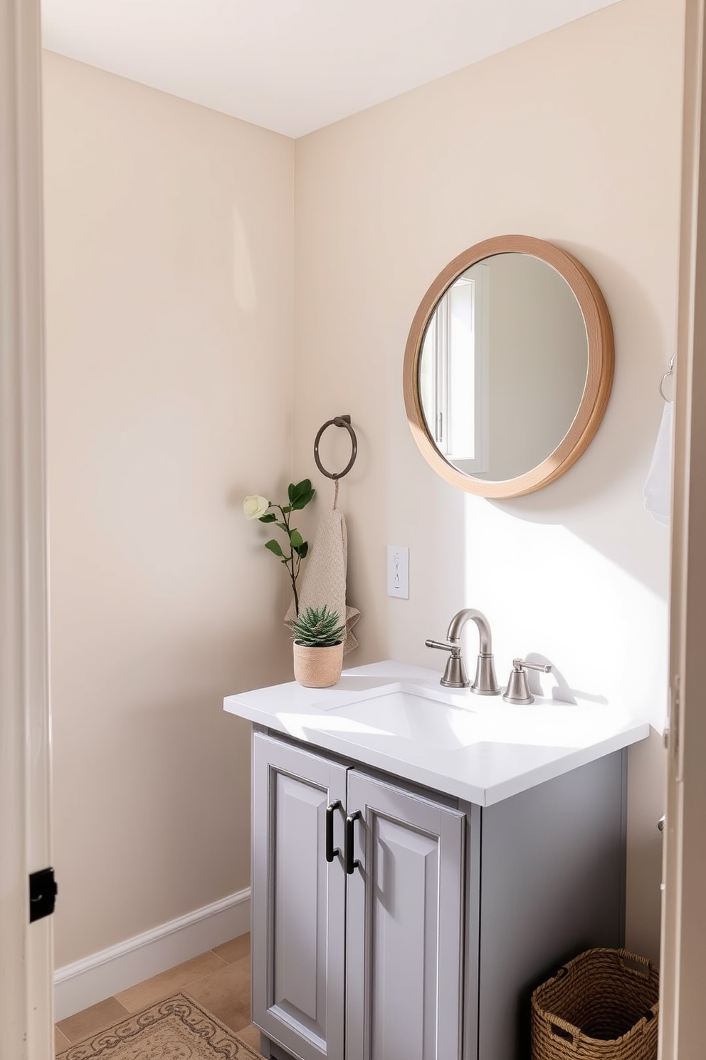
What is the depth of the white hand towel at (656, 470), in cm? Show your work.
Endpoints: (664, 401), (661, 523)
Physical size ≈ 23.5 cm
Size in the image = √((664 - 661)² + (523 - 401)²) = 122 px
Focal length ≈ 820 px
Distance = focal length · physical size / size in the image = 820 · 23.5 / 122 = 158.0 cm
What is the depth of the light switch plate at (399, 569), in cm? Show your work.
Endpoints: (398, 546), (398, 599)
Physical size ≈ 14.7 cm
Size in the image = 599 - 546 = 53 px
Distance = focal length · physical size / size in the image = 820 · 14.7 / 53 = 227.4 cm
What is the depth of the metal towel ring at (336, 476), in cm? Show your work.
Endpoints: (336, 416), (336, 481)
Physical size ≈ 18.9 cm
Size in the image = 481 - 416 = 65 px
Distance = focal length · physical size / size in the image = 820 · 18.9 / 65 = 238.4 cm
